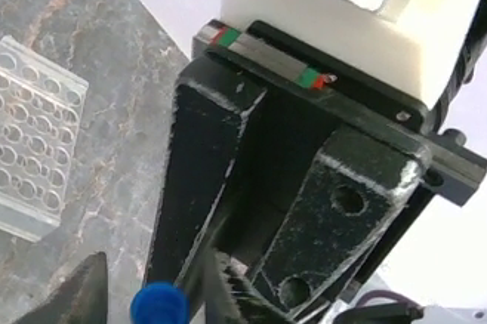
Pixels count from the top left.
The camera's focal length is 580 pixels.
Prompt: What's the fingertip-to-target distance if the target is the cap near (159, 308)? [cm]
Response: 2.4 centimeters.

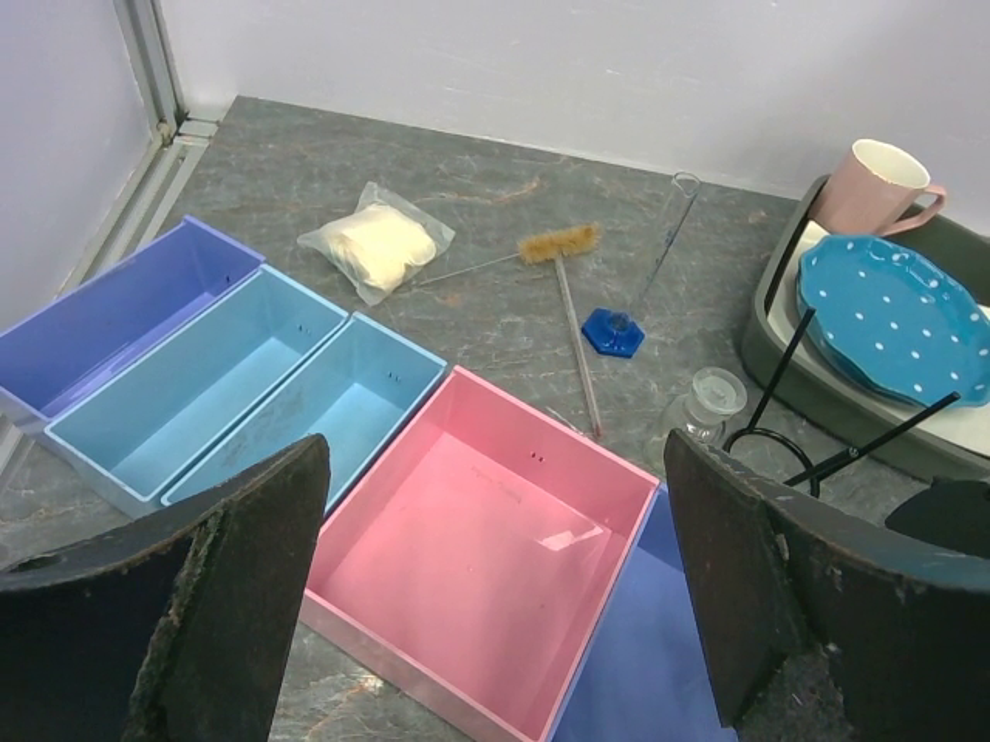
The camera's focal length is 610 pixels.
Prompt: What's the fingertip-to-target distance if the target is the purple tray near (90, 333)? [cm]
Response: 38.5 centimeters.

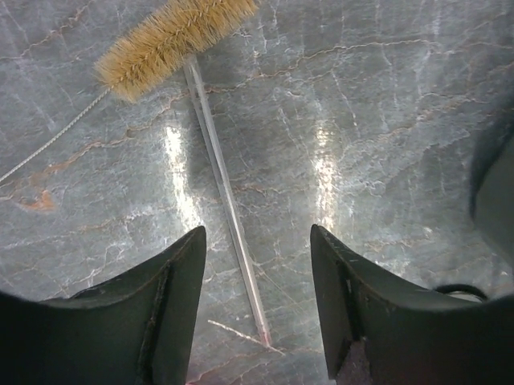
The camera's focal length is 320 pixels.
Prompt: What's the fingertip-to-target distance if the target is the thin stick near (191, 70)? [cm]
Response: 9.3 centimeters.

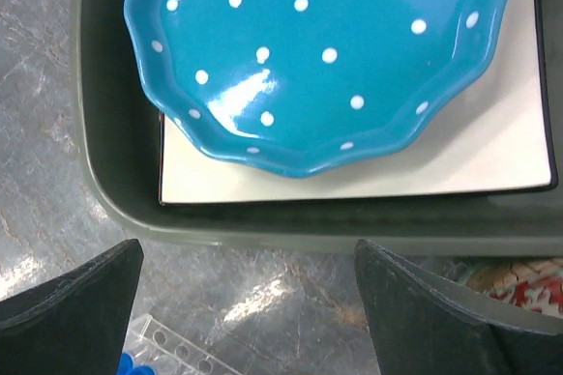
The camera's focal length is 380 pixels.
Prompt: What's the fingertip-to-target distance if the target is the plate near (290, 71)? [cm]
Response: 11.1 centimeters.

